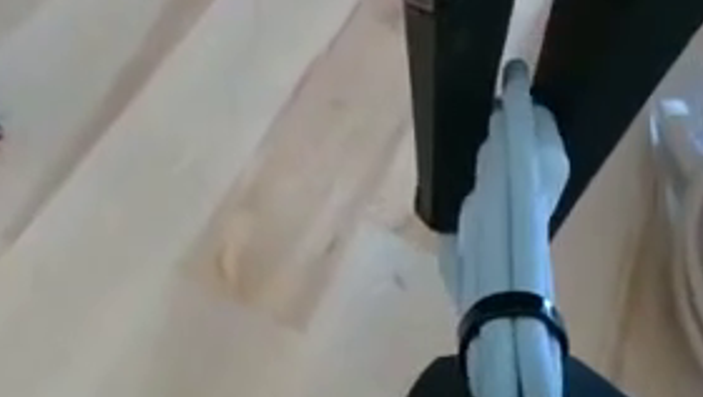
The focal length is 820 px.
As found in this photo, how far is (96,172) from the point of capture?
26.9 centimetres

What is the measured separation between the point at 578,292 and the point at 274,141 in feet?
0.390

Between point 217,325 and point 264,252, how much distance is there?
3.0cm

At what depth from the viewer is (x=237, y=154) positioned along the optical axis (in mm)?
285

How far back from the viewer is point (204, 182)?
0.905 ft

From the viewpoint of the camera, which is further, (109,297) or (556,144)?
(109,297)

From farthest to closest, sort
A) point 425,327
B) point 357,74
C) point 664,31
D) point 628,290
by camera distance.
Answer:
1. point 357,74
2. point 628,290
3. point 425,327
4. point 664,31

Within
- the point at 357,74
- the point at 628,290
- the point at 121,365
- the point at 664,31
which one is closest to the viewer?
the point at 664,31

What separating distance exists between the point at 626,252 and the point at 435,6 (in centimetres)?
20.8

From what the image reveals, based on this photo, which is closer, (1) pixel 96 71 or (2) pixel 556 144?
(2) pixel 556 144

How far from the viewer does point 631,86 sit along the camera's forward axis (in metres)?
0.120

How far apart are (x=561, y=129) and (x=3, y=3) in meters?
0.238

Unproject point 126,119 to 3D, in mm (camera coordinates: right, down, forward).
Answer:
(-73, -25, 284)

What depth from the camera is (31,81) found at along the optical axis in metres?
0.284

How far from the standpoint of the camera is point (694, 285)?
27.6 cm

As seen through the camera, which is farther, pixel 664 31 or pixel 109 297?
pixel 109 297

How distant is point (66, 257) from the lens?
250mm

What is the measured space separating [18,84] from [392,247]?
0.435ft

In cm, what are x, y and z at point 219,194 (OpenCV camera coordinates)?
(-4.2, -0.1, 27.4)

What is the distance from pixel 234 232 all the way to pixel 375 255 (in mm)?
46

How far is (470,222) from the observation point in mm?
112

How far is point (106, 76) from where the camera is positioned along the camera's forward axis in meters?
0.292

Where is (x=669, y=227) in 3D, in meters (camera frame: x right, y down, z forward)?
(0.122, 0.011, 0.303)
